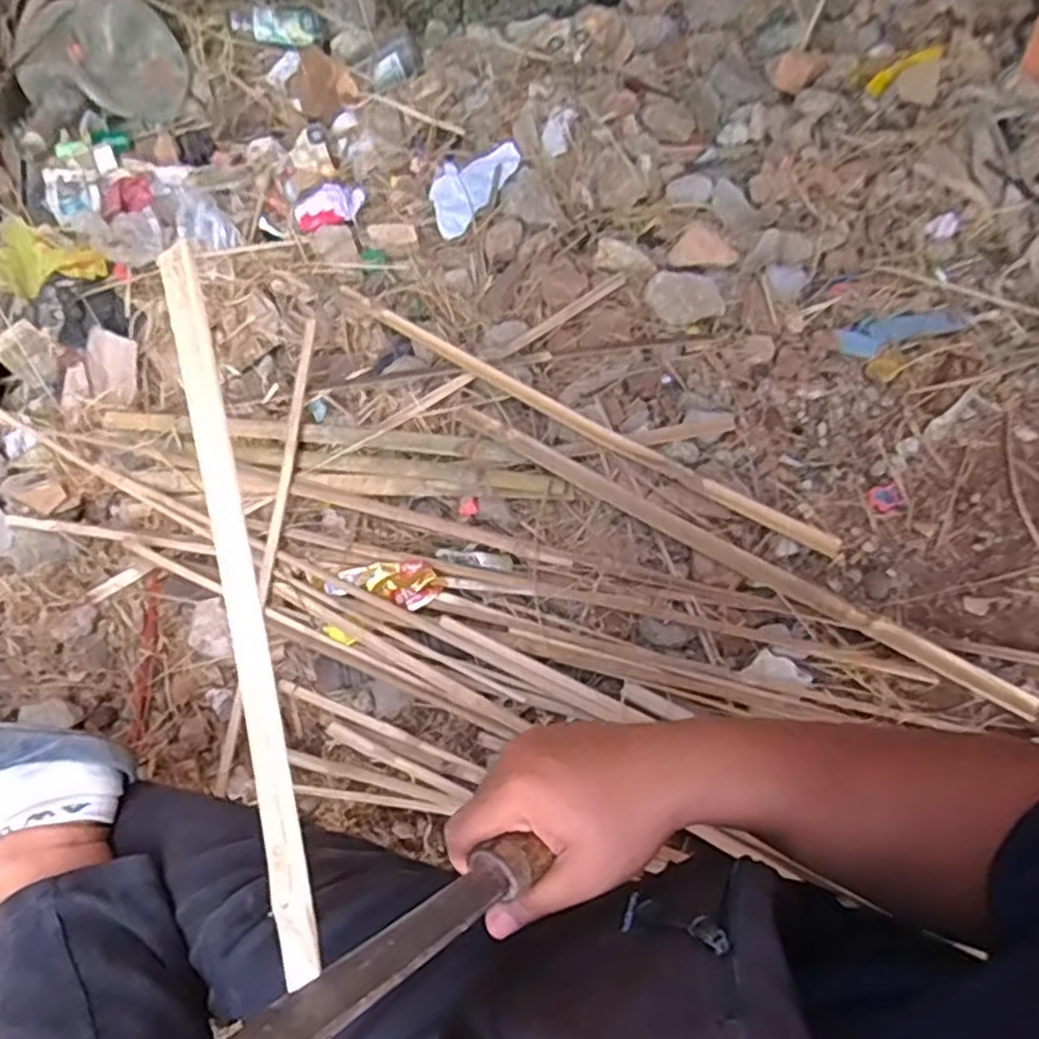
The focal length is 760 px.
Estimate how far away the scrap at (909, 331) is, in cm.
102.2
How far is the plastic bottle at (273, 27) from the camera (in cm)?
124.9
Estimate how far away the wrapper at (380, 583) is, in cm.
90.1
